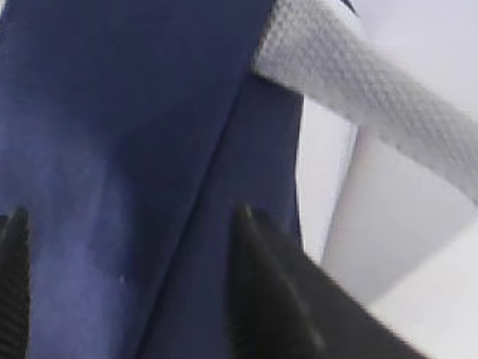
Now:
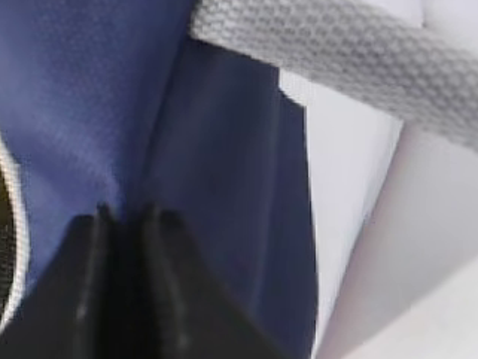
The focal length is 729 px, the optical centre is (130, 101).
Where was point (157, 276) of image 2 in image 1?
on the gripper
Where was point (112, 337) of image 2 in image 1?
on the gripper
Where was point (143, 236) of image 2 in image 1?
on the gripper
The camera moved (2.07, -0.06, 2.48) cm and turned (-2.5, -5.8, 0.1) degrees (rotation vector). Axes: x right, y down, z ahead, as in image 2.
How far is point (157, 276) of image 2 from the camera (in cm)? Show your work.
In image 1: it moves with the camera, so can't triangulate
Estimated depth ≈ 9.4 cm
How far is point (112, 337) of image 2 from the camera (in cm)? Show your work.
In image 1: it moves with the camera, so can't triangulate
Estimated depth ≈ 10.2 cm
